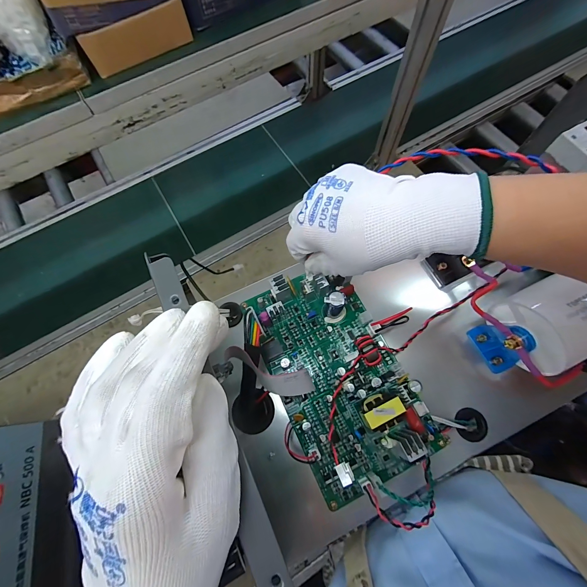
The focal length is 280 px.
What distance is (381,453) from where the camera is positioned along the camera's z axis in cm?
25.2

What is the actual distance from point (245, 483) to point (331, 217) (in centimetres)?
16.9

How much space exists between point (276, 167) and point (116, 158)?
0.499 m

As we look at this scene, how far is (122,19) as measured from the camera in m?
0.323

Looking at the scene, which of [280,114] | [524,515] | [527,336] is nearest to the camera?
[524,515]

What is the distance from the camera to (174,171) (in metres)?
0.827

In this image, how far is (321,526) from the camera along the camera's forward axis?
27.8 centimetres

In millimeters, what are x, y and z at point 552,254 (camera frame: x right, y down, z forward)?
(161, -24, 175)

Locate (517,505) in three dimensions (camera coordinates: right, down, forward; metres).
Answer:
(0.172, 0.162, 0.215)

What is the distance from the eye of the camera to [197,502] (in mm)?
121

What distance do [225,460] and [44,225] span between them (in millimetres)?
974

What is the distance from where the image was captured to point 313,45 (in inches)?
17.58

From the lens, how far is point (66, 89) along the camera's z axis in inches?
13.53

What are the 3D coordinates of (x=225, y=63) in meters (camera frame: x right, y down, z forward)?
(-0.096, -0.327, 0.401)

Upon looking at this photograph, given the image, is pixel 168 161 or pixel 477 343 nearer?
pixel 477 343

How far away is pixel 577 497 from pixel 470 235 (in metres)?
0.210

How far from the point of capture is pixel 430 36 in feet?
1.649

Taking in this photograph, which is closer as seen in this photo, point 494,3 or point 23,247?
point 23,247

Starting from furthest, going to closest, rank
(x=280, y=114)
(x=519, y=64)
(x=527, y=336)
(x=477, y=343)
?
(x=519, y=64), (x=280, y=114), (x=477, y=343), (x=527, y=336)

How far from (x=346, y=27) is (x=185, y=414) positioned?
596mm

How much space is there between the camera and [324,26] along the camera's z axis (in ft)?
1.422

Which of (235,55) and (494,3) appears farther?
(494,3)

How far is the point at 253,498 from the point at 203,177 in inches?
33.79
